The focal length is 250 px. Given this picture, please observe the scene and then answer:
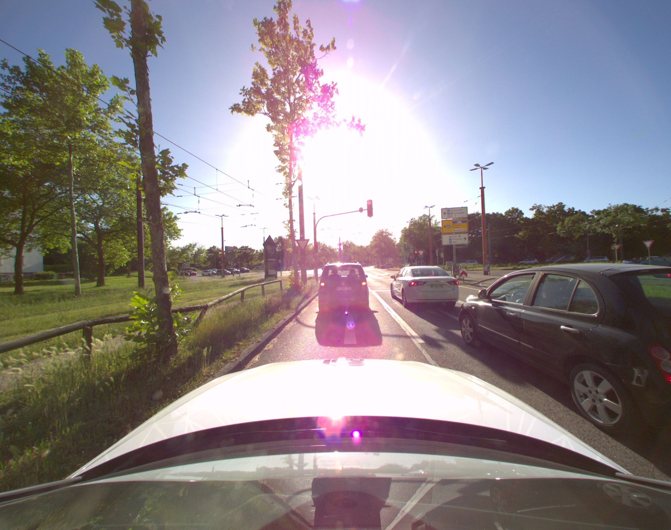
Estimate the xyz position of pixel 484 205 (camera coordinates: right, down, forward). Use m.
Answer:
(16.72, -6.62, 29.04)

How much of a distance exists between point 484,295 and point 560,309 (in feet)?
4.04

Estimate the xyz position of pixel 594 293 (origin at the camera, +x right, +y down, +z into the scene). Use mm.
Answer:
(2591, 297, 2562)

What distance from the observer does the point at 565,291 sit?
312 centimetres

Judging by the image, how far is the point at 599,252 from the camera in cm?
5465

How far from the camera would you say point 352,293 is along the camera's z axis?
8.06 m

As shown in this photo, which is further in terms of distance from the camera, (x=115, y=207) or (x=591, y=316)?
(x=115, y=207)

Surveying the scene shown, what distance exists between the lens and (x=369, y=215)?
16979mm

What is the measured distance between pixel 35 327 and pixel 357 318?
8.32m

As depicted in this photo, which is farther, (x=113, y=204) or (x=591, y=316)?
(x=113, y=204)

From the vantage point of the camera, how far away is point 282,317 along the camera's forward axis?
22.3ft

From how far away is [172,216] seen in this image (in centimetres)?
2933

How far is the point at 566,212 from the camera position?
57.4m

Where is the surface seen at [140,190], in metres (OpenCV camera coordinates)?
(-2.99, -1.08, 3.75)

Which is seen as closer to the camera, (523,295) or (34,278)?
(523,295)

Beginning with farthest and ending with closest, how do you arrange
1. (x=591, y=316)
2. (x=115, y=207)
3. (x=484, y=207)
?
(x=484, y=207) → (x=115, y=207) → (x=591, y=316)

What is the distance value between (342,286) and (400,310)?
2.08 meters

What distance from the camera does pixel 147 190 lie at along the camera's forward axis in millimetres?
3616

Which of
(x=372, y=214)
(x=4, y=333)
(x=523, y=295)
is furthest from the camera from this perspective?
(x=372, y=214)

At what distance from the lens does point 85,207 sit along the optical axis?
78.1 feet

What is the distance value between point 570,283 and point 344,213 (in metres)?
15.3

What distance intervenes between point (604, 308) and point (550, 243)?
237ft

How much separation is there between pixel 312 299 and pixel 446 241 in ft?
52.0
